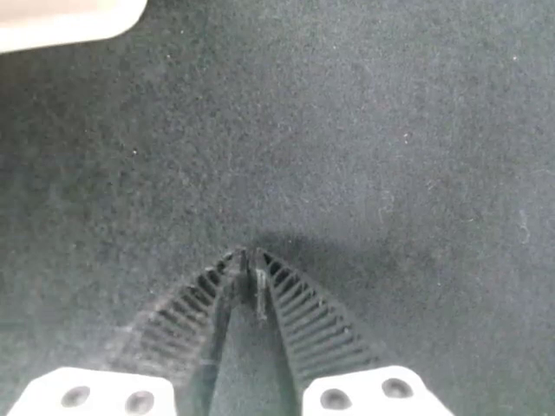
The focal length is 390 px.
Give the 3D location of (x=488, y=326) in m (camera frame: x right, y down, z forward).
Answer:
(0.078, 0.045, 0.142)

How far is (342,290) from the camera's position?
13.7cm

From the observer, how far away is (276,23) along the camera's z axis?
138mm

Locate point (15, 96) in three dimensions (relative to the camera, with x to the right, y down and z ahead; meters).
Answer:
(-0.082, -0.034, 0.126)

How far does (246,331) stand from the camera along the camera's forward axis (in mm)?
133

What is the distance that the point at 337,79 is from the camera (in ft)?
0.46

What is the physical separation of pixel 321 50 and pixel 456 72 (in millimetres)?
51

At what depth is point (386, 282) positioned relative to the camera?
5.46 inches

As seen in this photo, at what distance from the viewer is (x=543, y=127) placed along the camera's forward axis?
149 mm

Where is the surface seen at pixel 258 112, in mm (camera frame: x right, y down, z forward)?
(-5, -31, 137)

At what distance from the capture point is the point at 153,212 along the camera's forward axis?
0.429ft

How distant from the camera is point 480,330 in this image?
142 mm

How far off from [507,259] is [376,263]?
0.162ft

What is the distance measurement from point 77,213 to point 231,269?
0.182ft

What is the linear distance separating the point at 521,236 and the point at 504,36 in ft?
0.25

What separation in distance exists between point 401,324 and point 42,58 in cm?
15.0

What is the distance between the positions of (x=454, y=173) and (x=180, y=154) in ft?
0.32

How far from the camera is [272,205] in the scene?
0.442 ft
